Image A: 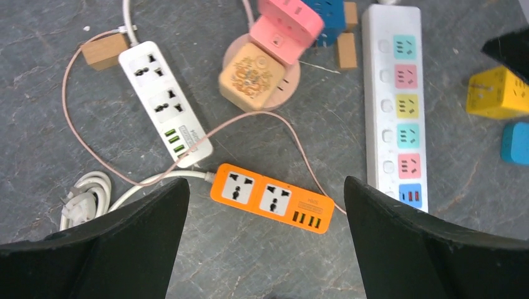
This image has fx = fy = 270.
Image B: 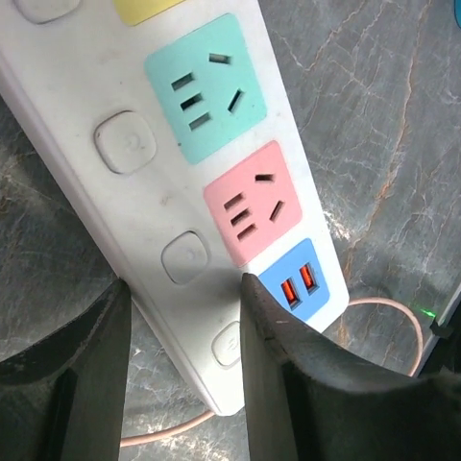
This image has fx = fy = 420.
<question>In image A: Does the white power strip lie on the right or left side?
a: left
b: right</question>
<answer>a: left</answer>
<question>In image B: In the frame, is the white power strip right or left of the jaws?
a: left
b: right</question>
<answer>a: left</answer>
